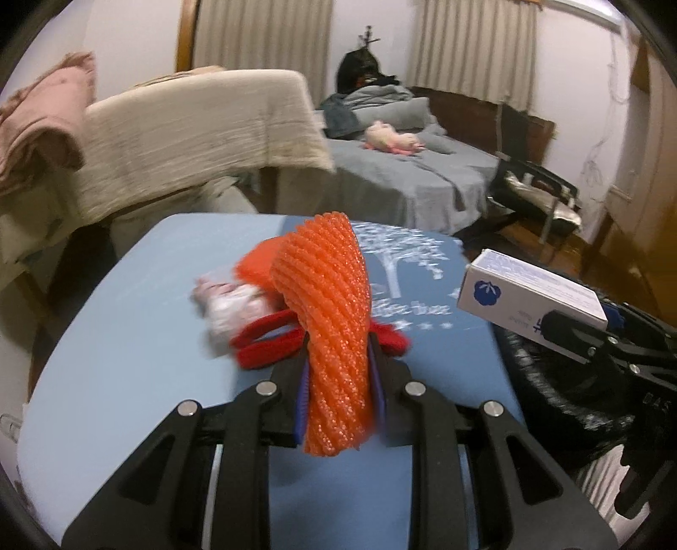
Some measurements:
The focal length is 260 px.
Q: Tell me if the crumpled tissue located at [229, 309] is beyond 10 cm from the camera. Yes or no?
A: Yes
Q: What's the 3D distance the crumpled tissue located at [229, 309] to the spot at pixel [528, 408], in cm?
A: About 31.5 cm
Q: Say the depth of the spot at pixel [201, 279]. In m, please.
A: About 0.262 m
